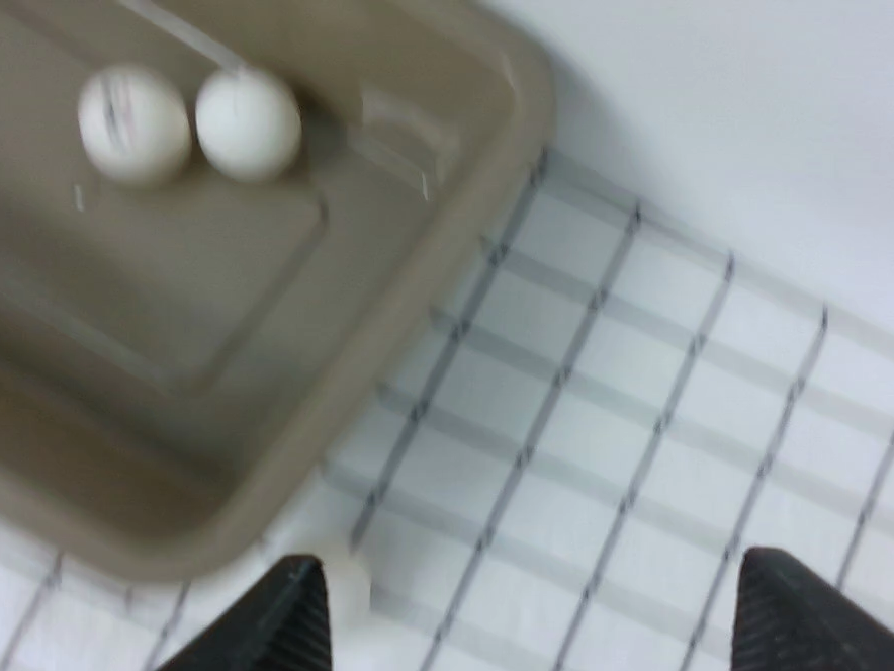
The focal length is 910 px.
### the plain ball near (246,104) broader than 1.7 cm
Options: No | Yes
Yes

